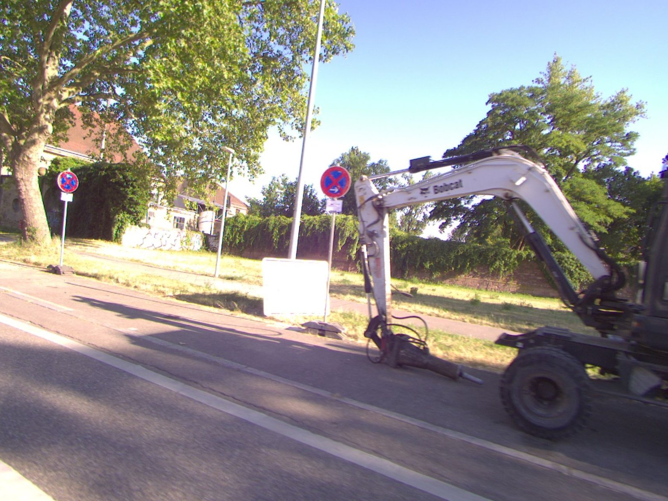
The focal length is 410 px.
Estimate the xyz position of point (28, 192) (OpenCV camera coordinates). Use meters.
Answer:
(-11.35, -2.06, 14.81)

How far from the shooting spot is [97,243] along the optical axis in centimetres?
2682

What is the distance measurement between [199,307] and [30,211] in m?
10.6

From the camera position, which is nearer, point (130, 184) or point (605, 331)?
point (605, 331)

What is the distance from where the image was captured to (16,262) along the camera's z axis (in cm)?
1327

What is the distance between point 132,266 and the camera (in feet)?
51.8

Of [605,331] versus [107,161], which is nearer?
[605,331]

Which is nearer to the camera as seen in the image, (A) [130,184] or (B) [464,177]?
(B) [464,177]

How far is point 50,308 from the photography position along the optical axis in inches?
289

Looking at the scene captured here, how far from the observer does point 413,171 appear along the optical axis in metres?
6.04

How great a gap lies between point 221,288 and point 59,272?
456 centimetres

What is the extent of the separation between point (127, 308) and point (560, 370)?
24.8 ft

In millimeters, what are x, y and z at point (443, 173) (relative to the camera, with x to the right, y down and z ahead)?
(1471, -999, 5673)

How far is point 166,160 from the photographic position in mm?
22295

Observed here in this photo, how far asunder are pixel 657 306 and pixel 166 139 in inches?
401

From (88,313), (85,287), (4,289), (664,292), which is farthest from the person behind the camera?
(85,287)

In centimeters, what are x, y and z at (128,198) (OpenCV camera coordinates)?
(-1389, -336, 2723)

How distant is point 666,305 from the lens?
3884 millimetres

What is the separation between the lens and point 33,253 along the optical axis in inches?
569

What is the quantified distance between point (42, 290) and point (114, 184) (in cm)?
2066

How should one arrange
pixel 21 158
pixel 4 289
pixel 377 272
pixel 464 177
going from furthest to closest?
pixel 21 158
pixel 4 289
pixel 377 272
pixel 464 177

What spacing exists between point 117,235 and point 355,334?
82.7 ft

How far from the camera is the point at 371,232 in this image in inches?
250
